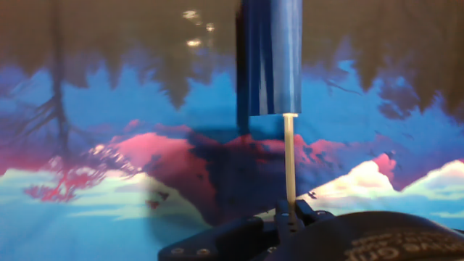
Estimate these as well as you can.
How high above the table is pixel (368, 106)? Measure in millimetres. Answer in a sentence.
Pixel (368, 106) is 0 millimetres above the table.
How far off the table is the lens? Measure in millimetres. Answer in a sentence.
The lens's height over the table is 466 millimetres.
